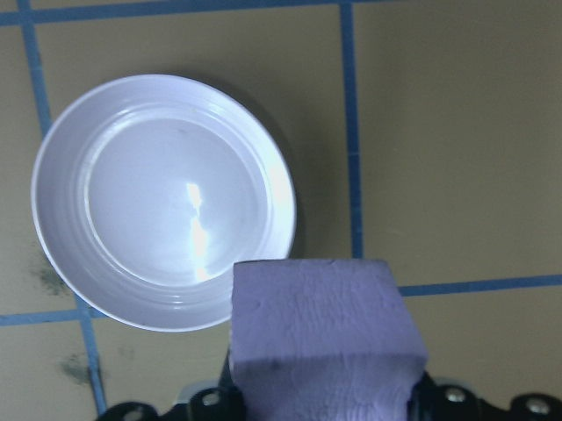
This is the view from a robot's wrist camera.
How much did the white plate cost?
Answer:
Can't tell from the photo.
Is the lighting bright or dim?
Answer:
Fairly dim.
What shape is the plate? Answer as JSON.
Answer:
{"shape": "round"}
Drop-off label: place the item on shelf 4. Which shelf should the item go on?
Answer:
The item should go on shelf 4.
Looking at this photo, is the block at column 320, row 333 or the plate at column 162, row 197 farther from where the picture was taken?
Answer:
The plate, by depth.
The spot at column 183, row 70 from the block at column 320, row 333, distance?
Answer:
Straight line: 25.2 centimetres.
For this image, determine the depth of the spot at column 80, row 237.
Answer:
Maybe 31.7 centimetres.
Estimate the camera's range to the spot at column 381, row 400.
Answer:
12.0 centimetres from the camera.
